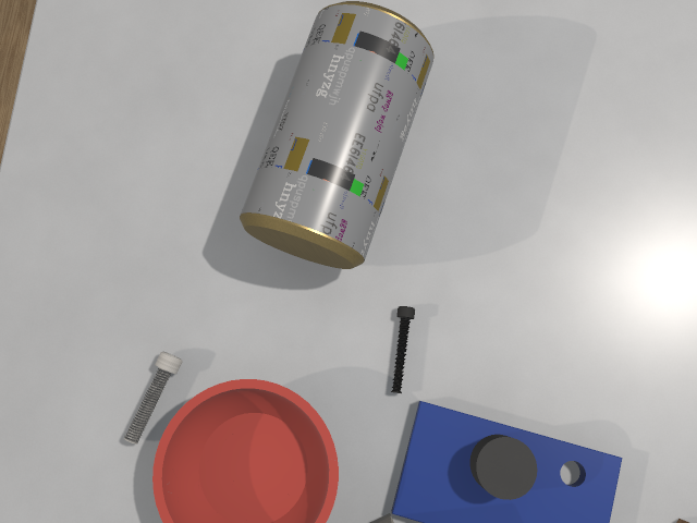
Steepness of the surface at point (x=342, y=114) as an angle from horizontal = 6°
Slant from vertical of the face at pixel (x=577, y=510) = 90°
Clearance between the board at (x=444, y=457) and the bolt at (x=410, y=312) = 0.01 metres
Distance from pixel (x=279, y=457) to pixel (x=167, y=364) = 0.07 metres
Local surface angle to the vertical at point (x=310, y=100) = 65°
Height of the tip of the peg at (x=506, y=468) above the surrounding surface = 0.02 metres
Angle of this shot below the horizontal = 79°
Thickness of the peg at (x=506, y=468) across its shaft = 0.03 metres
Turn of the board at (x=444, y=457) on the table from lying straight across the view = 16°
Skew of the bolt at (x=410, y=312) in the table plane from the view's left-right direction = 82°
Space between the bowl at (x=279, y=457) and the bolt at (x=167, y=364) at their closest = 0.02 metres
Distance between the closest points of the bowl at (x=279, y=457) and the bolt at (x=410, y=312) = 0.04 metres
